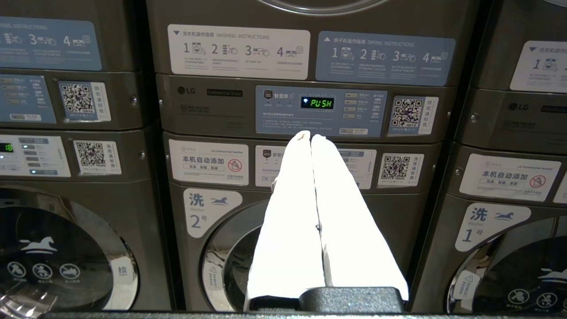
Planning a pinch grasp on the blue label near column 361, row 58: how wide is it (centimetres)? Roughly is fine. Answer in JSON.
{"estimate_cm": 9}
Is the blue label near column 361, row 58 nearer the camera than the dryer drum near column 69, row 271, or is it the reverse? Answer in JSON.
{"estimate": "blue label"}
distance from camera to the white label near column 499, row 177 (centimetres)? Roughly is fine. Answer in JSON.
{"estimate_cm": 68}
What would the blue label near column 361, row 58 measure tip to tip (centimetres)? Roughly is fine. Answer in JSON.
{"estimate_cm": 28}
